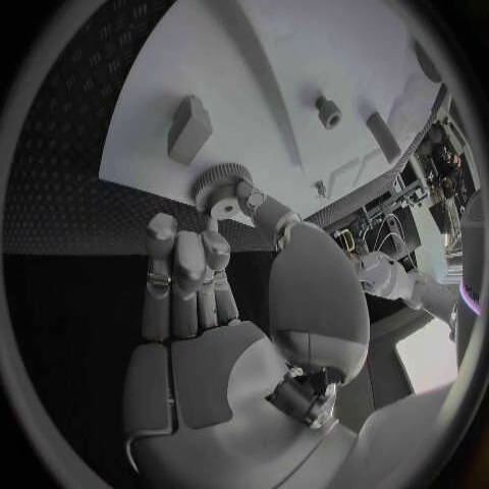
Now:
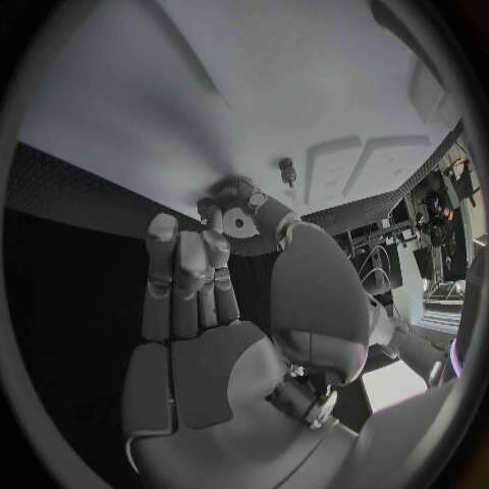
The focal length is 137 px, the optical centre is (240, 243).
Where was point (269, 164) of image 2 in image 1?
[310, 186]
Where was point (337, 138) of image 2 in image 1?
[346, 163]
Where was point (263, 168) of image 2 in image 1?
[306, 189]
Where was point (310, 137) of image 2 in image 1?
[332, 168]
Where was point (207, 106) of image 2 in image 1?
[289, 170]
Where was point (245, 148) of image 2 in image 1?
[300, 182]
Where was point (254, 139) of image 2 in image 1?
[305, 177]
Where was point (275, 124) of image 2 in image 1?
[316, 169]
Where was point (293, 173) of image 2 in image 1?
[325, 189]
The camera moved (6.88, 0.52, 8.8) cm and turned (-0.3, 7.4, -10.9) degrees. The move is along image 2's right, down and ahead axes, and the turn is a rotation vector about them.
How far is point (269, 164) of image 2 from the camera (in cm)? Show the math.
Match in image 1: (310, 186)
Lens distortion: too large to triangulate
Estimated depth ≈ 11.8 cm
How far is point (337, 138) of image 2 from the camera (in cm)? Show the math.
Match in image 1: (346, 163)
Lens distortion: too large to triangulate
Estimated depth ≈ 8.6 cm
